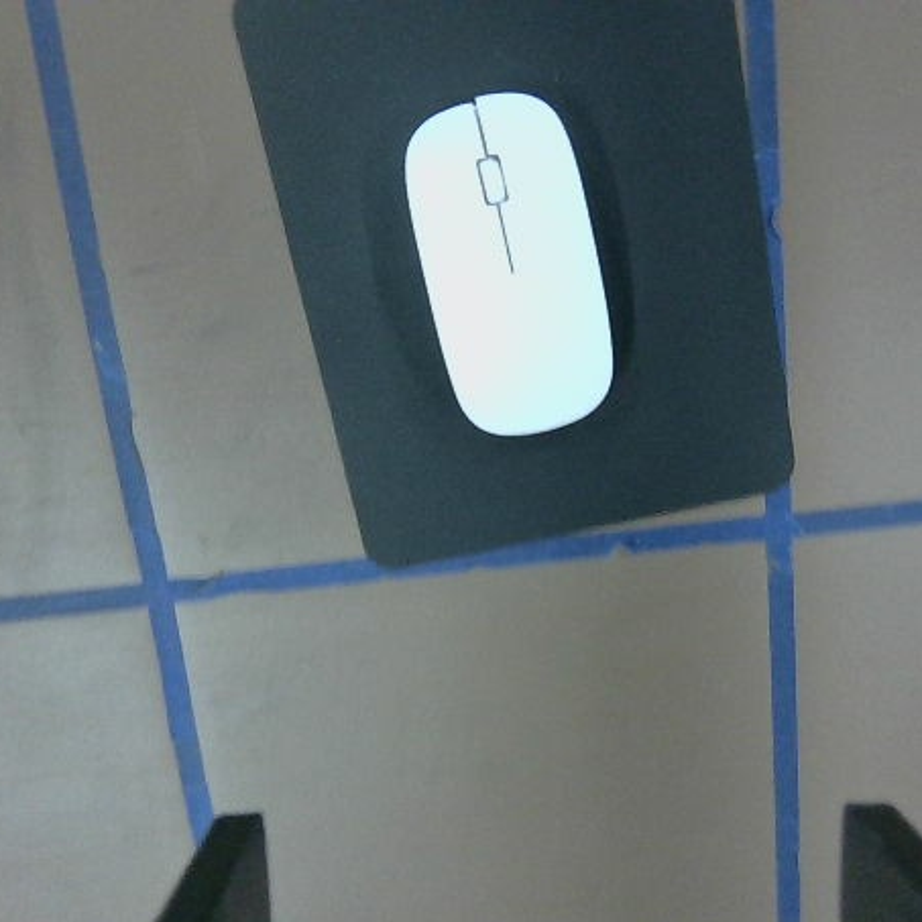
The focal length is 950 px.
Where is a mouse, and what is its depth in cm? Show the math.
Position in the image: (495, 184)
Edge pixels: (473, 99), (547, 431)
Size in the image = √((547 - 473)² + (431 - 99)²) = 340 px
True size ≈ 11.3 cm
Depth = focal length · true size / size in the image = 950 · 11.3 / 340 = 31.6 cm
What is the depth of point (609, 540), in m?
0.362
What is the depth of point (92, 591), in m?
0.362
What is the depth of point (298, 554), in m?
0.361
